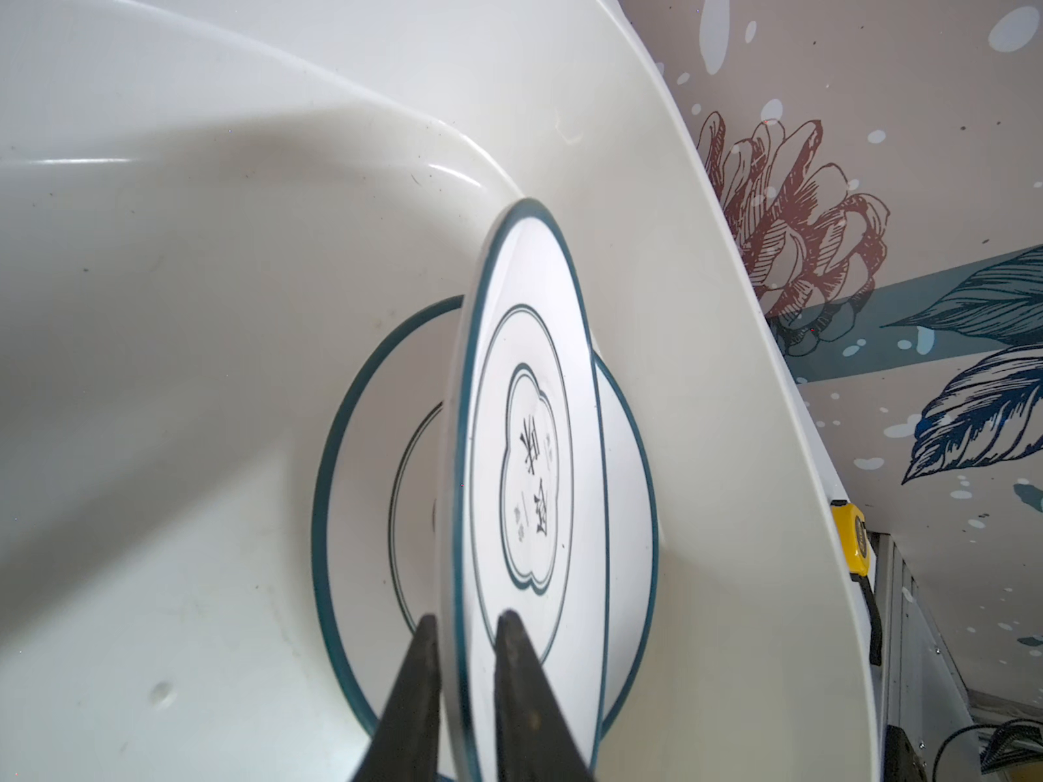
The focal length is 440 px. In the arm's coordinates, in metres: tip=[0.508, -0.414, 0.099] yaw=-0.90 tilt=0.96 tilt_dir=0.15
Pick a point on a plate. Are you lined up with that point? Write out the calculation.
Plate: at (375, 590)
Going straight down, the gripper lands at: (341, 602)
Error right in the picture ≈ 0.012 m
Error up in the picture ≈ 0.003 m
Picture right, in the arm's axes = (cos(yaw), sin(yaw)) = (cos(-0.90), sin(-0.90)) = (0.622, -0.783)
Picture up, in the arm's axes = (-sin(yaw), cos(yaw)) = (0.783, 0.622)
Move = error right · picture right + error up · picture up = 0.012 · (0.622, -0.783) + 0.003 · (0.783, 0.622) = (0.010, -0.008) m
Target = tip + move = (0.508, -0.414) + (0.010, -0.008) = (0.518, -0.422) m
Distance to move = √(0.010² + (-0.008)²) = 0.013 m
Lined up (within 0.02 m)? 0.013 < 0.02, so yes
